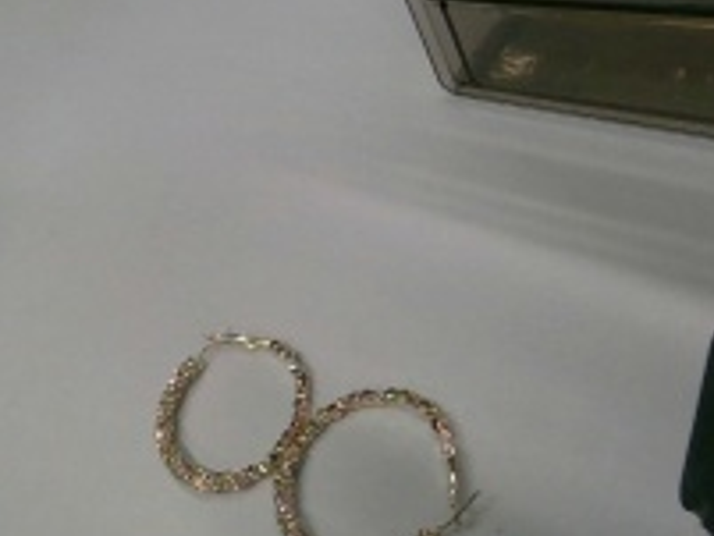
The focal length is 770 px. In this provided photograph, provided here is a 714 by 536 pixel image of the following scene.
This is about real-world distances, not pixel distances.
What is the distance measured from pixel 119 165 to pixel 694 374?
200mm

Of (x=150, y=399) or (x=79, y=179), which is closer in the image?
(x=150, y=399)

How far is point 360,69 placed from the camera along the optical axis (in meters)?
0.247

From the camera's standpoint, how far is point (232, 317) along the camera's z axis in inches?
8.28

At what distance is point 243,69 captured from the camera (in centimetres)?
27.4

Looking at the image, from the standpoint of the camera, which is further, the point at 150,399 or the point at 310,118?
the point at 310,118

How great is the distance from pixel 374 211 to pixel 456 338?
0.048 meters

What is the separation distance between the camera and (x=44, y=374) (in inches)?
8.98

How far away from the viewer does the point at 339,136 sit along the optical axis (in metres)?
0.234

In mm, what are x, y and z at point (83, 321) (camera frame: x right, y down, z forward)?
(-87, 17, 234)

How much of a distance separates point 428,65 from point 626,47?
0.070 metres

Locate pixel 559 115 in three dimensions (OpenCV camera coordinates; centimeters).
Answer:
(4.9, -3.8, 20.5)

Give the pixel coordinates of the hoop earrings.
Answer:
(307, 456)

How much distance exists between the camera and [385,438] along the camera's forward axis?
172 millimetres

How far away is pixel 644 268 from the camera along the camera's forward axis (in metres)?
0.172

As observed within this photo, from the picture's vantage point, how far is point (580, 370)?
165mm

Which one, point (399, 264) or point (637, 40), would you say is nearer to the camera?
point (637, 40)

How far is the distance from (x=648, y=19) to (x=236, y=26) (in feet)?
0.552
